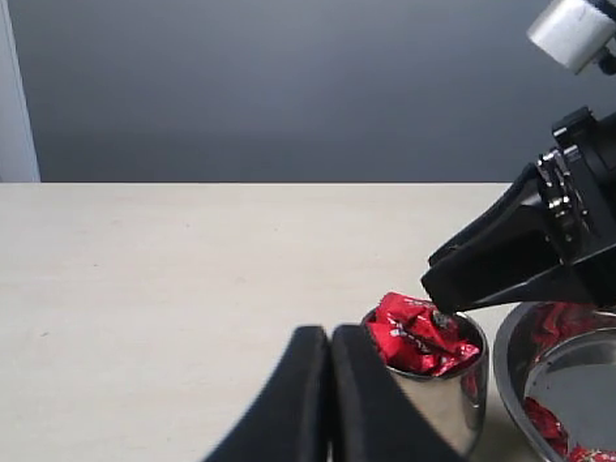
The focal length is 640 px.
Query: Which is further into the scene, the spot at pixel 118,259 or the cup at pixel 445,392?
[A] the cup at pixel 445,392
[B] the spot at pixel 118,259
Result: [B] the spot at pixel 118,259
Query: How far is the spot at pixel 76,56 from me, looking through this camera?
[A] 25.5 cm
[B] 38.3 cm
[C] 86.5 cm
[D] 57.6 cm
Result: [C] 86.5 cm
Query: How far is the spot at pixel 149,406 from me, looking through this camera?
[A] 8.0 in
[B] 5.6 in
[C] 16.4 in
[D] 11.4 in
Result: [C] 16.4 in
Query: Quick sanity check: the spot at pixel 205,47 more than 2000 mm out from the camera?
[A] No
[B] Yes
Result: [A] No
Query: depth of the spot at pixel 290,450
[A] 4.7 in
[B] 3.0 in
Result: [B] 3.0 in
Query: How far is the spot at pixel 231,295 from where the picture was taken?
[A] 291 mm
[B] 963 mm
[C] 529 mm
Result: [C] 529 mm
